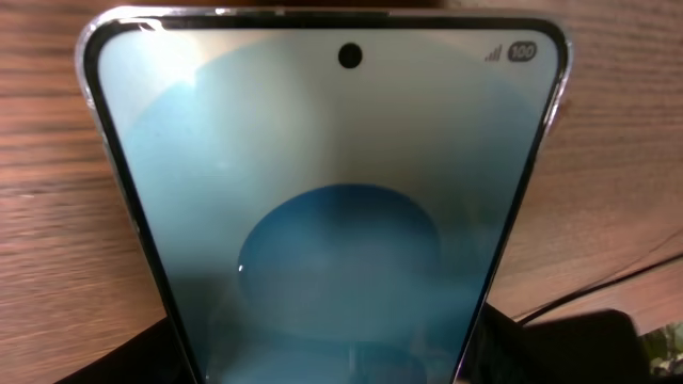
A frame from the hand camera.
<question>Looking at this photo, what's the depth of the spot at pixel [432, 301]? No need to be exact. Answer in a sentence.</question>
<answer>The distance between the lens and the spot at pixel [432, 301] is 8 centimetres.</answer>
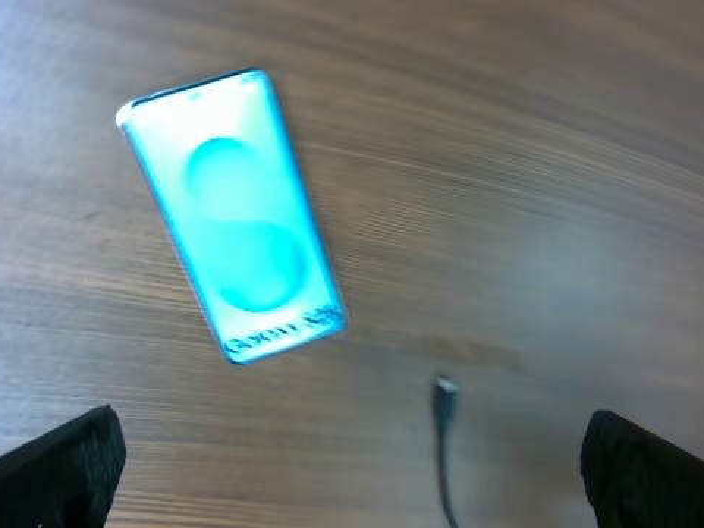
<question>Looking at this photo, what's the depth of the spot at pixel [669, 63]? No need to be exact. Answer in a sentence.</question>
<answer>The distance between the lens and the spot at pixel [669, 63] is 28 centimetres.</answer>
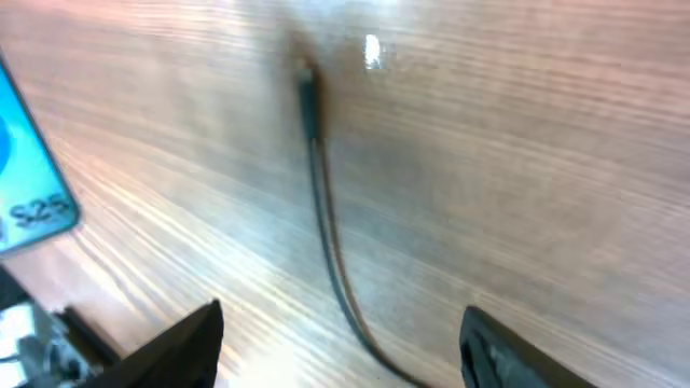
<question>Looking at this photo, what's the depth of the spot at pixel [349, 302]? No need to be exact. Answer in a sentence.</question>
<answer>The distance between the lens and the spot at pixel [349, 302] is 20 centimetres.</answer>
